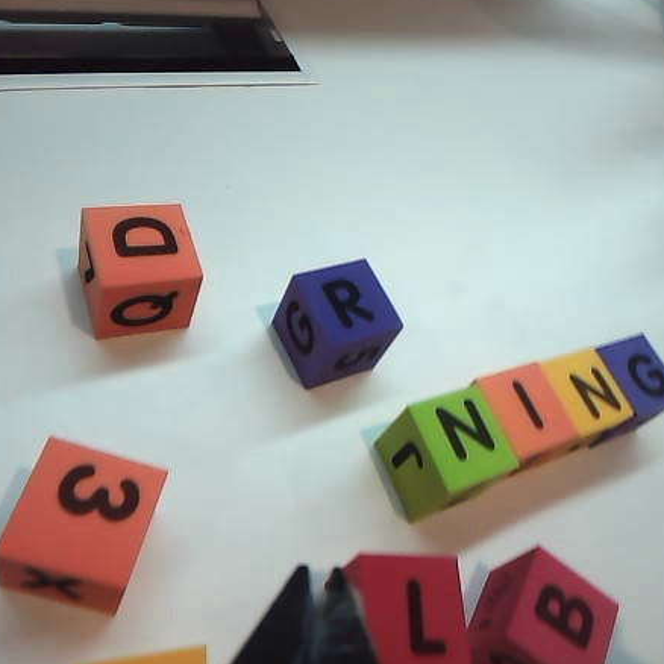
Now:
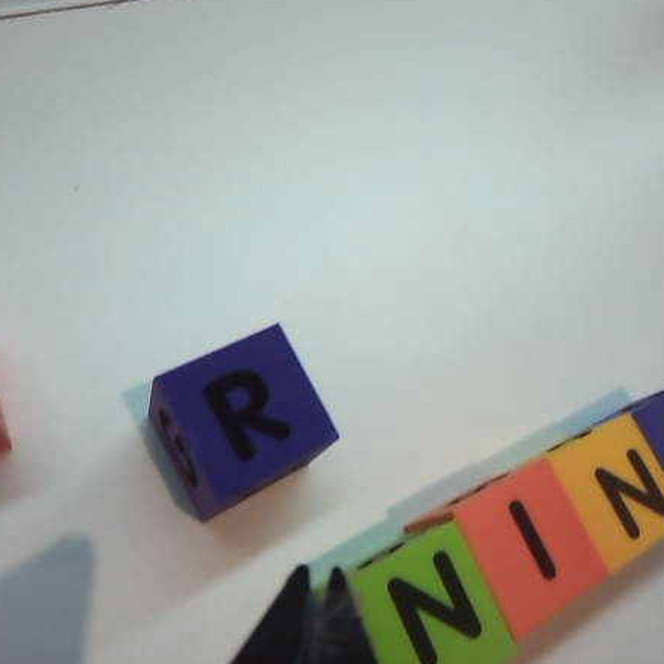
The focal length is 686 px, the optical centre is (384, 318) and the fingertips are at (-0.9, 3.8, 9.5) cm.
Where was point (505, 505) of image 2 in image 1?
[510, 382]
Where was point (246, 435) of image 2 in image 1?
[347, 314]
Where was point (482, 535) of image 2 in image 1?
[495, 396]
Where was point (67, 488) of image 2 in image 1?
[222, 356]
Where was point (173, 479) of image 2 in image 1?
[287, 361]
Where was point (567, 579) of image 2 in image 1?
[551, 432]
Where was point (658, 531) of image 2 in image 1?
[613, 418]
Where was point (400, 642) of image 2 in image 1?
[444, 443]
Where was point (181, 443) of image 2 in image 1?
[305, 319]
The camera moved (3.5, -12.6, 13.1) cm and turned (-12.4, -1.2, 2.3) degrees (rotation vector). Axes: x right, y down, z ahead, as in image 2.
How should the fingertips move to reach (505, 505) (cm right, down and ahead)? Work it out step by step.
Match in image 1: (510, 382)
Lens distortion: small
Corrected for the turn = (510, 382) rotated by (12.4, 1.2, -2.3) degrees = (525, 227)
Disparity in y = 227 - 505 = -278 px
Pixels from centre = 227 - 318 = -91 px
Depth = (focal length × move down - pixels from centre × move ahead) / disparity = (686 × (-12.6) - (-91) × 13.1) / (-278) = (-8643.6 - (-1192.1)) / (-278) = -7451.5 / (-278) = 26.8 cm
Right of the camera = (x - centre x) × depth / focal length = (505 - 384) × 26.8 / 686 = 4.7 cm
Down from the camera = (y - centre y) × depth / focal length = (505 - 318) × 26.8 / 686 = 7.3 cm
From the fingertips = (right, down, depth) - fingertips = (4.7, 7.3, 26.8) - (-0.9, 3.8, 9.5) = (5.6, 3.5, 17.3) cm
Is that point where the fingertips would close? no
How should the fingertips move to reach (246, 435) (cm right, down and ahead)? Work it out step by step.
Match in image 1: (347, 314)
Lens distortion: small
Corrected for the turn = (347, 314) rotated by (12.4, 1.2, -2.3) degrees = (358, 164)
Disparity in y = 164 - 435 = -271 px
Pixels from centre = 164 - 318 = -154 px
Depth = (focal length × move down - pixels from centre × move ahead) / disparity = (686 × (-12.6) - (-154) × 13.1) / (-271) = (-8643.6 - (-2017.4)) / (-271) = -6626.2 / (-271) = 24.5 cm
Right of the camera = (x - centre x) × depth / focal length = (246 - 384) × 24.5 / 686 = -4.9 cm
Down from the camera = (y - centre y) × depth / focal length = (435 - 318) × 24.5 / 686 = 4.2 cm
From the fingertips = (right, down, depth) - fingertips = (-4.9, 4.2, 24.5) - (-0.9, 3.8, 9.5) = (-4.0, 0.4, 15.0) cm
Is that point where the fingertips would close? no
